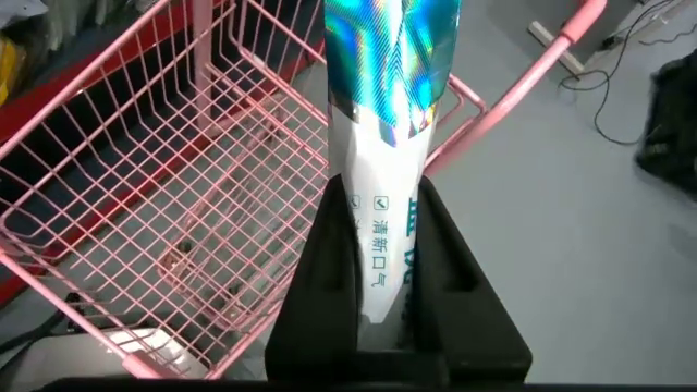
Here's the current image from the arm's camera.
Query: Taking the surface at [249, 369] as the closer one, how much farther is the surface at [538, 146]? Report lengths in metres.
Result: ~0.43m
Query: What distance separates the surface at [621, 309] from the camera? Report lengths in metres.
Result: ~1.38m
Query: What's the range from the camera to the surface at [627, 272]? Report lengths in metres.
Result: ~1.42m
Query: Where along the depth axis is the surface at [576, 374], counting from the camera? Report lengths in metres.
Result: ~1.27m
